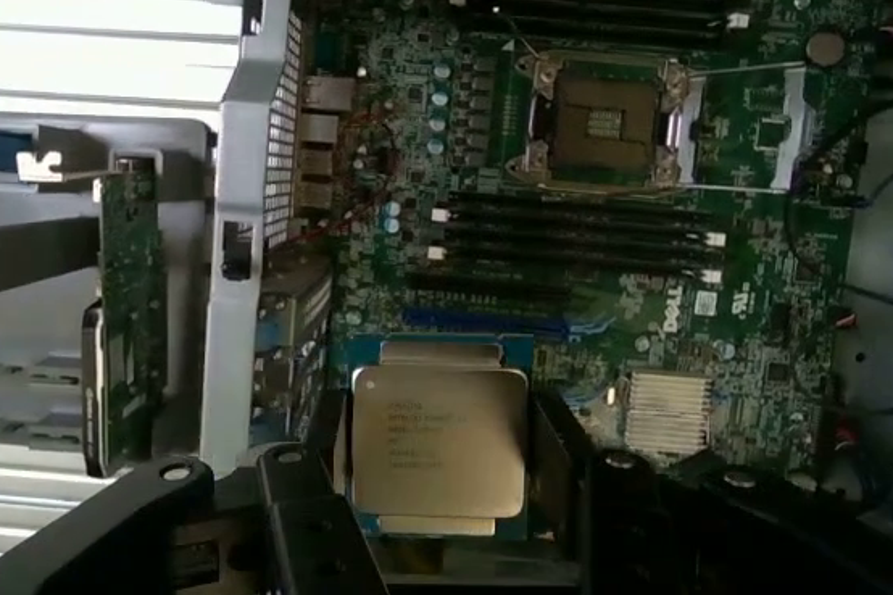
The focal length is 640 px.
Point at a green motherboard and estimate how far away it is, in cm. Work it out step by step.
Pixel: (708, 302)
Edges: (338, 193), (851, 223)
Apparent span = √((851 − 338)² + (223 − 193)²) = 514 px
True span ≈ 29.1 cm
Distance = focal length × true span / apparent span = 640 × 29.1 / 514 = 36.2 cm
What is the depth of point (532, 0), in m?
0.35
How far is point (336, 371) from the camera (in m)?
0.38
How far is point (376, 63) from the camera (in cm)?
36.1
